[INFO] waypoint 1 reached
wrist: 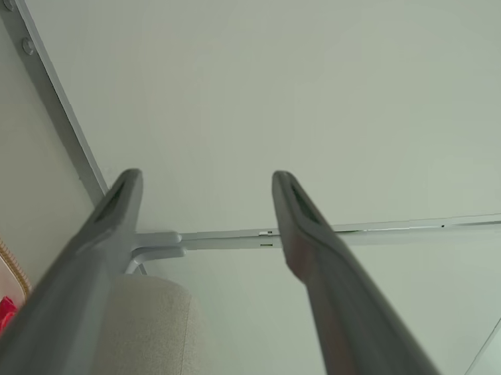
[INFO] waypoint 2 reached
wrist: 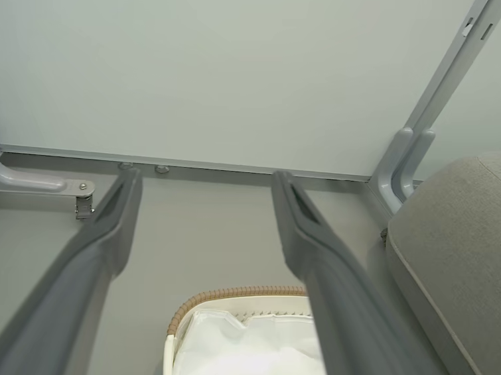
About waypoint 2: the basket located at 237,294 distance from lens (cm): 46.4
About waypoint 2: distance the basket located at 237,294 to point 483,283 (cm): 35.8
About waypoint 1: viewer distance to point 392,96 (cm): 70.4
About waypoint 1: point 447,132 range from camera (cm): 74.8
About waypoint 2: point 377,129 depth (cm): 84.6
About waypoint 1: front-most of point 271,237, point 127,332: point 127,332
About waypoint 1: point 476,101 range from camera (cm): 69.9
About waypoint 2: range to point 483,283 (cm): 51.3
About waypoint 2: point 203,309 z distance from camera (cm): 45.0
